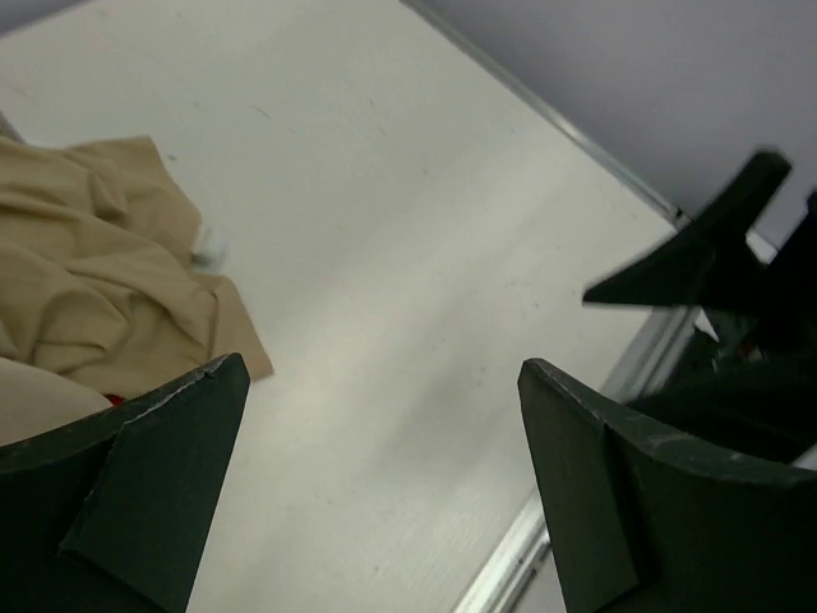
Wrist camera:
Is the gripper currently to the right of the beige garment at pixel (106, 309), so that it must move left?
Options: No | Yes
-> Yes
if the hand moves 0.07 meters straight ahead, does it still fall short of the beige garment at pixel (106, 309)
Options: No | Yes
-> Yes
